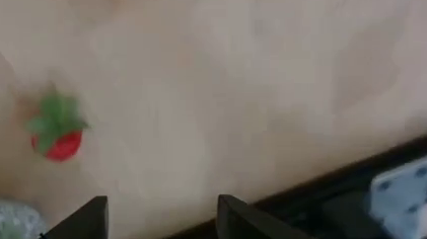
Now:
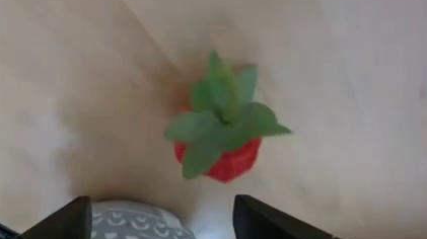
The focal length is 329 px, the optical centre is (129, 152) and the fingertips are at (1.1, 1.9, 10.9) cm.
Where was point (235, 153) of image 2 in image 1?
[64, 141]
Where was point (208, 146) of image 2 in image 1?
[50, 135]
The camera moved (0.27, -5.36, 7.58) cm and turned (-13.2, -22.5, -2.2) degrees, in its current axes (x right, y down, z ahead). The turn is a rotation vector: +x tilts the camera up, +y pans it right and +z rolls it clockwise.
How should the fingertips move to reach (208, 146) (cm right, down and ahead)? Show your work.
Match in image 1: (50, 135)
Lens distortion: small
Without the rotation = (50, 135) rotated by (13.2, 22.5, 2.2) degrees = (183, 56)
Parallax in y = 56 - 146 = -90 px
Pixels from centre = 56 - 152 = -96 px
Depth = (focal length * move down - pixels from centre * move ahead) / parallax = (329 * (-5.36) - (-96) * 7.58) / (-90) = (-1763.44 - (-727.68)) / (-90) = -1035.76 / (-90) = 11.5 cm
Right of the camera = (x - centre x) * depth / focal length = (208 - 129) * 11.5 / 329 = 2.8 cm
Down from the camera = (y - centre y) * depth / focal length = (146 - 152) * 11.5 / 329 = -0.2 cm
From the fingertips = (right, down, depth) - fingertips = (2.8, -0.2, 11.5) - (1.1, 1.9, 10.9) = (1.7, -2.1, 0.6) cm
If I closed now, would that point be between the fingertips? maybe
